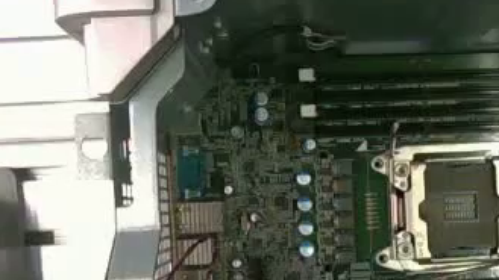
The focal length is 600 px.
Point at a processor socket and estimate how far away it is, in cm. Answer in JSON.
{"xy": [458, 196], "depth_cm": 35.1}
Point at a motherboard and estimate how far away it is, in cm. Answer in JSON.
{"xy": [442, 244], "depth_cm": 35.1}
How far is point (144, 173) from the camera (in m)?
0.214
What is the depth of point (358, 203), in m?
0.351
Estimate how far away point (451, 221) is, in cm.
35.1
